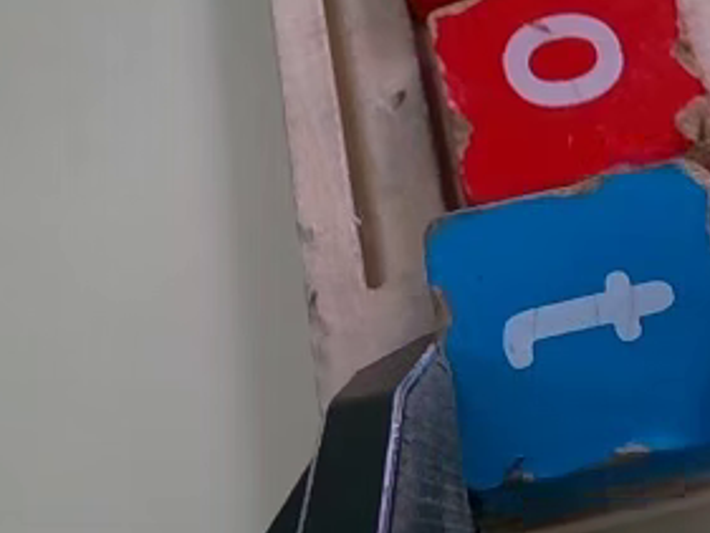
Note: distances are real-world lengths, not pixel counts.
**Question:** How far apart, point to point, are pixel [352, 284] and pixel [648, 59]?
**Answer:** About 4 cm

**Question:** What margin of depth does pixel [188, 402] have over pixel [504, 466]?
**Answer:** About 4 cm

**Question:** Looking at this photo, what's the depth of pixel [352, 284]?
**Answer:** About 12 cm

